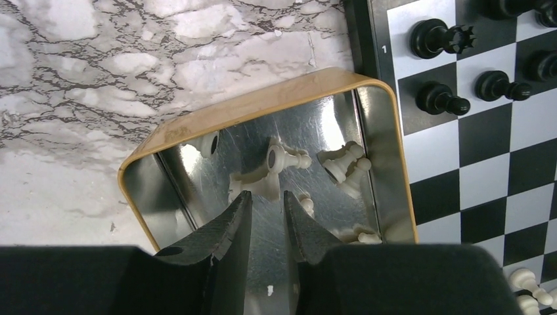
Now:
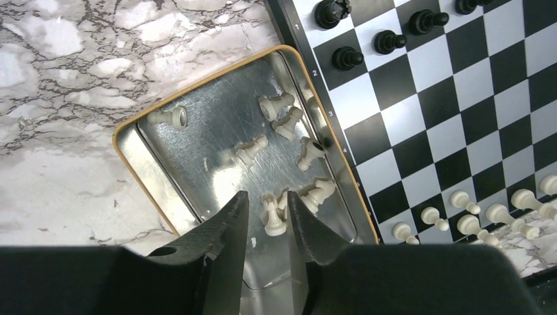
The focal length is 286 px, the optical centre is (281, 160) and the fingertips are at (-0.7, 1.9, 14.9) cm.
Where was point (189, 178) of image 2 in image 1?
[207, 211]
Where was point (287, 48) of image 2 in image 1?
[381, 86]
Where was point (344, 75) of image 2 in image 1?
[427, 118]
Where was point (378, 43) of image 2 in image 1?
[483, 86]
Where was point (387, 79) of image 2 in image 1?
[478, 130]
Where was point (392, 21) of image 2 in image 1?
[506, 59]
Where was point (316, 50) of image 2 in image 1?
[401, 82]
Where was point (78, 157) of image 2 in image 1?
[73, 168]
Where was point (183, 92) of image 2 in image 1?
[226, 126]
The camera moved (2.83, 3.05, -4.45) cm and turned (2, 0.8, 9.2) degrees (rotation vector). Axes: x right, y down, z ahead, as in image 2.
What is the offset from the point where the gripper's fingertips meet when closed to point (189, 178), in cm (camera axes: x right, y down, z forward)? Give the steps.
Same point in image 1: (207, 211)
Lens distortion: small
Corrected for the turn = (207, 211) rotated by (-2, -0.8, -9.2) degrees = (212, 233)
Disparity in y = 233 − 178 = 55 px
Pixels from centre = 233 − 160 = 73 px
Depth = (focal length × move down − pixels from centre × move ahead) / disparity = (286 × 3.05 − 73 × (-4.45)) / 55 = (872.3 − (-324.85)) / 55 = 1197.15 / 55 = 21.8 cm
Right of the camera = (x − centre x) × depth / focal length = (189 − 281) × 21.8 / 286 = -7.0 cm
Down from the camera = (y − centre y) × depth / focal length = (178 − 160) × 21.8 / 286 = 1.4 cm
Offset = (right, down, depth) − fingertips = (-7.0, 1.4, 21.8) − (-0.7, 1.9, 14.9) = (-6.3, -0.5, 6.9) cm
Would closing now pinch that exact spot? no
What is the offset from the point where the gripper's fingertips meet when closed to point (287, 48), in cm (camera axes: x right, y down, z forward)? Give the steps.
Same point in image 1: (381, 86)
Lens distortion: small
Corrected for the turn = (381, 86) rotated by (-2, -0.8, -9.2) degrees = (364, 82)
Disparity in x = 364 − 287 = 77 px
Pixels from centre = 364 − 281 = 83 px
Depth = (focal length × move right − pixels from centre × move ahead) / disparity = (286 × 2.83 − 83 × (-4.45)) / 77 = (809.38 − (-369.35)) / 77 = 1178.73 / 77 = 15.3 cm
Right of the camera = (x − centre x) × depth / focal length = (287 − 281) × 15.3 / 286 = 0.3 cm
Down from the camera = (y − centre y) × depth / focal length = (48 − 160) × 15.3 / 286 = -6.0 cm
Offset = (right, down, depth) − fingertips = (0.3, -6.0, 15.3) − (-0.7, 1.9, 14.9) = (1.0, -7.9, 0.4) cm
Would closing now pinch that exact spot? no
